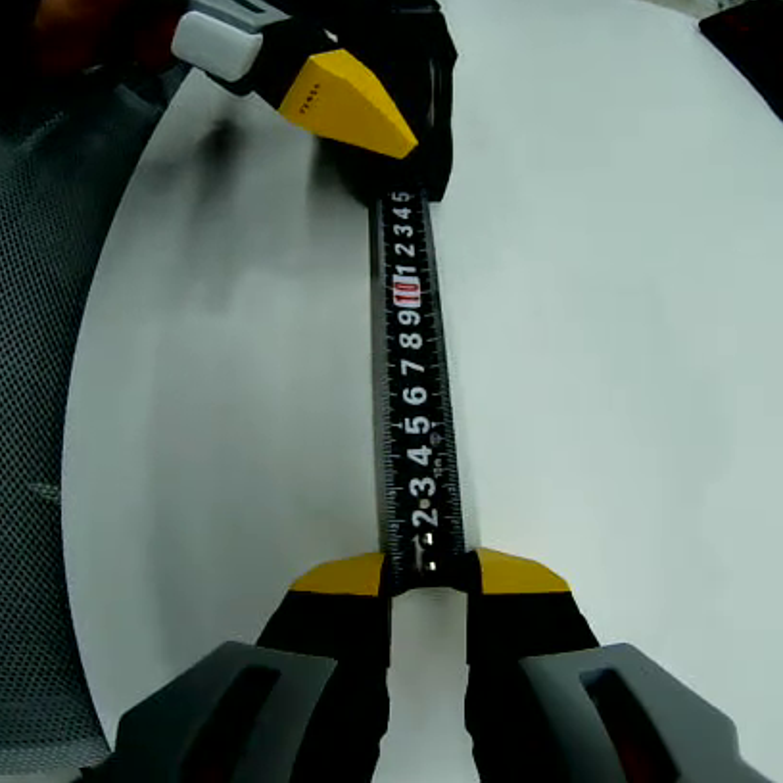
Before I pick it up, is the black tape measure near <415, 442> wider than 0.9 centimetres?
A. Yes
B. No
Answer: A
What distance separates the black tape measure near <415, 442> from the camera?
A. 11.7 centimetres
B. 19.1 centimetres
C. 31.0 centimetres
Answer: A
